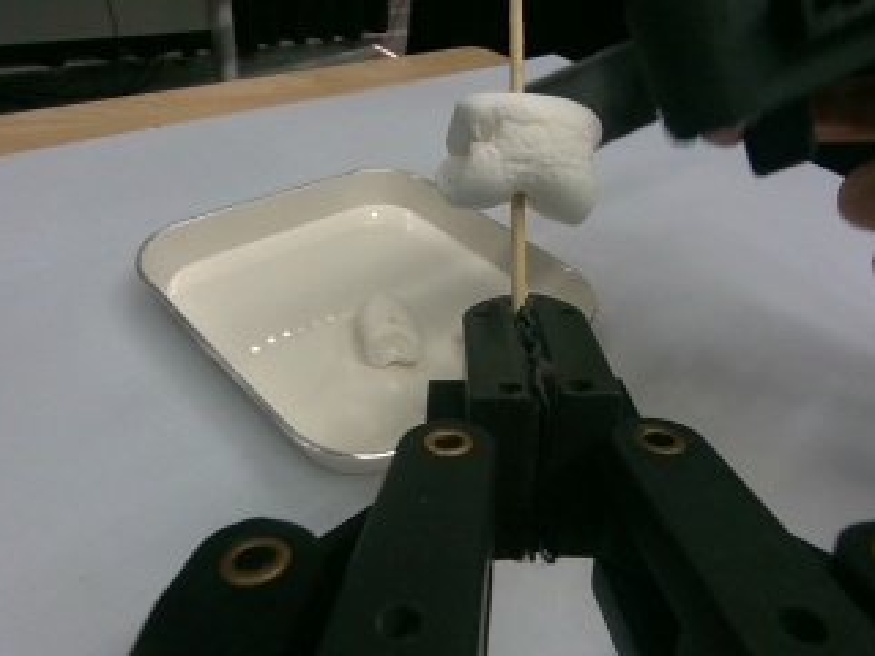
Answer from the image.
- Would it be wrong to say the part of the white square tray near (266, 269) is in the right half of the picture? Answer in JSON.
- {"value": "yes"}
- Turned upside down by a half turn, would the image show the white square tray near (266, 269) in its right half? Answer in JSON.
- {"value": "yes"}
